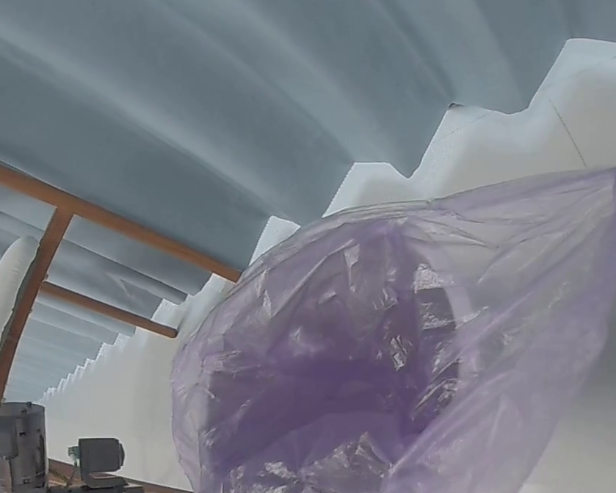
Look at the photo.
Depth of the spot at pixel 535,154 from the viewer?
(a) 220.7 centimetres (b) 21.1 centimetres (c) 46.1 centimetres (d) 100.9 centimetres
c
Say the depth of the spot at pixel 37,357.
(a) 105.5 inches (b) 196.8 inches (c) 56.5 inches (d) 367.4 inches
c
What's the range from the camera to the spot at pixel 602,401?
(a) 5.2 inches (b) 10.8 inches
b
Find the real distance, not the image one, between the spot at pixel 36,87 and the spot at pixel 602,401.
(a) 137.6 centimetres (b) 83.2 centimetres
b
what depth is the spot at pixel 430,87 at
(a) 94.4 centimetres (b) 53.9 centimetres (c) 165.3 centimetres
b
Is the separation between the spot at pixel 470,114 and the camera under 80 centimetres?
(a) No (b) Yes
b
